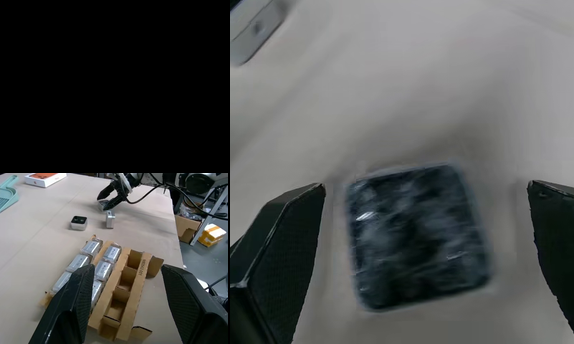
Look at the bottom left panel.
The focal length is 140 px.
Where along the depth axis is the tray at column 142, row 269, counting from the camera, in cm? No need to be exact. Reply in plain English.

Judging by eye, the tray at column 142, row 269 is 27 cm from the camera.

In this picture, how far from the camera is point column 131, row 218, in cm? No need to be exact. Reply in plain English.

Point column 131, row 218 sits 46 cm from the camera.

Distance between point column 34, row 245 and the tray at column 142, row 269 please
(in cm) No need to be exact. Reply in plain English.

In the real scene, point column 34, row 245 and the tray at column 142, row 269 are separated by 26 cm, point to point.

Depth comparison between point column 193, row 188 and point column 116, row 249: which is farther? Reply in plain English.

In this photo, of point column 193, row 188 and point column 116, row 249, the more distant one is point column 193, row 188.

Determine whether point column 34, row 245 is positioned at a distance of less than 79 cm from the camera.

Yep

